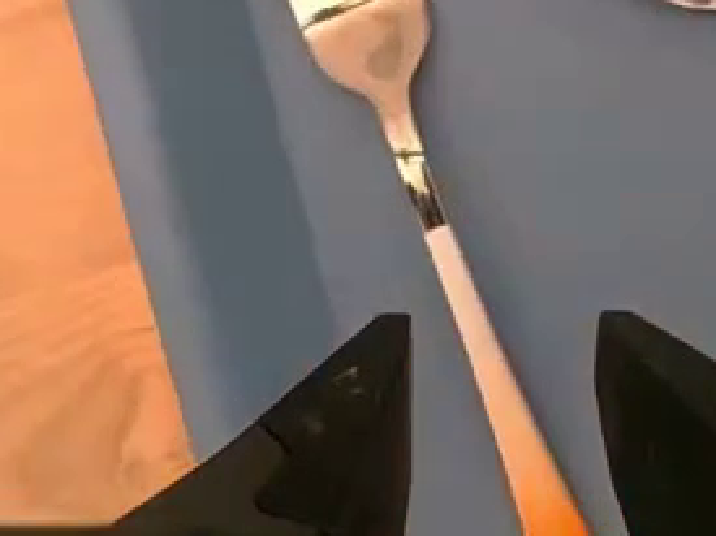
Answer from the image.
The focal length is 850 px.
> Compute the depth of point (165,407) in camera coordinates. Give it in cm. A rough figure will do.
16 centimetres
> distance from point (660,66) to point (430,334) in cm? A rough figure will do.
6 centimetres
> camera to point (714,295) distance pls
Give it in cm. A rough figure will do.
13 centimetres
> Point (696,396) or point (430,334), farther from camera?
point (430,334)
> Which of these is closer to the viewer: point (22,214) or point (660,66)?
point (660,66)
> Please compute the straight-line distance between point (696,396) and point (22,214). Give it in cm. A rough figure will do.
13 centimetres
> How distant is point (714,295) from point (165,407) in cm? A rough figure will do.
10 centimetres
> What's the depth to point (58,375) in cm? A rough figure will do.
17 centimetres
